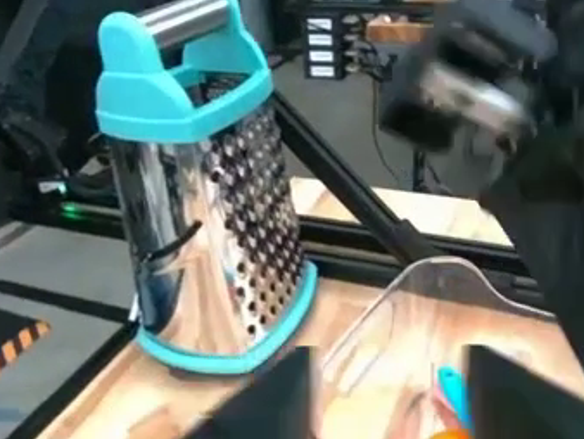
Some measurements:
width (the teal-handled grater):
11.5 cm
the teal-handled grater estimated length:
24.9 cm
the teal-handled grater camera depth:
32.6 cm
